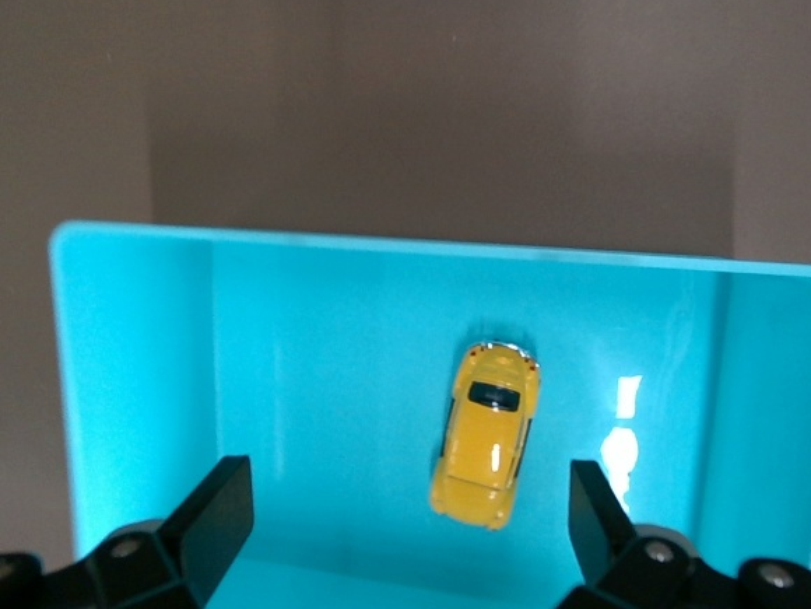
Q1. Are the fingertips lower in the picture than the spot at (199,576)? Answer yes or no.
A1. no

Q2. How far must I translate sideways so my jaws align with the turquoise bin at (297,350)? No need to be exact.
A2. left by 8 centimetres

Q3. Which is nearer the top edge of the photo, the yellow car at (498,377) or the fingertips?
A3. the yellow car at (498,377)

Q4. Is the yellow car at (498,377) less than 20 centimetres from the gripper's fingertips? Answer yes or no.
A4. yes

